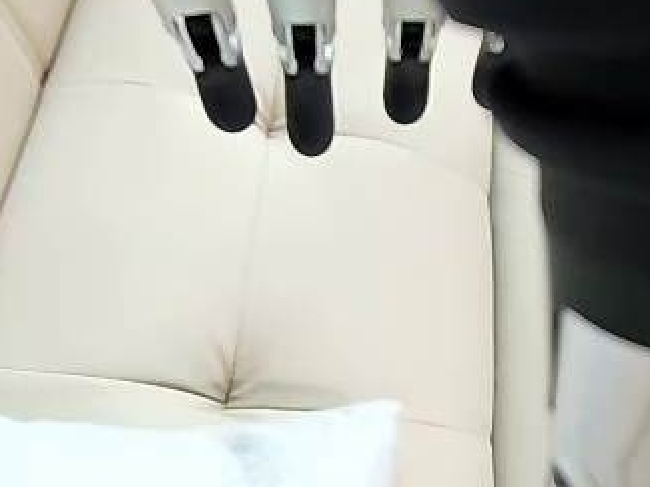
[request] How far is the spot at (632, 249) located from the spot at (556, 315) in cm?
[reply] 1.7
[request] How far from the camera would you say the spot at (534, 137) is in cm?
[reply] 6.3
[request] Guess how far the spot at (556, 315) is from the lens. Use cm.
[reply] 7.4
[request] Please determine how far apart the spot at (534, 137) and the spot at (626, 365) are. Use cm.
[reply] 2.9
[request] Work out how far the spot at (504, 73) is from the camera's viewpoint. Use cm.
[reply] 6.6
